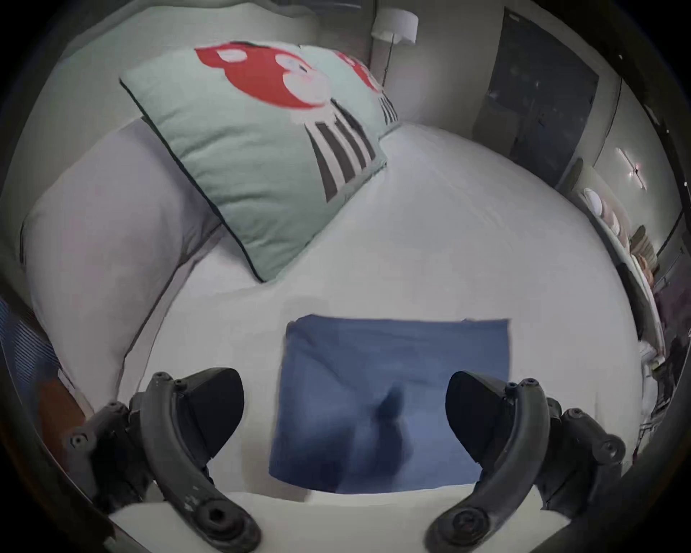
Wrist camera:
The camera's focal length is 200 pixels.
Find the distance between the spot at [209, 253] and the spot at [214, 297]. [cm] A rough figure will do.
8 centimetres

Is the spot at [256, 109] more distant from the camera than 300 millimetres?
nope

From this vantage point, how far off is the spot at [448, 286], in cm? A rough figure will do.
27 centimetres

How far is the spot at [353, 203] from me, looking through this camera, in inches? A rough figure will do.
14 inches

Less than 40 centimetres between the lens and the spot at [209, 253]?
yep

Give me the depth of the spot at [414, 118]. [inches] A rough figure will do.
73 inches

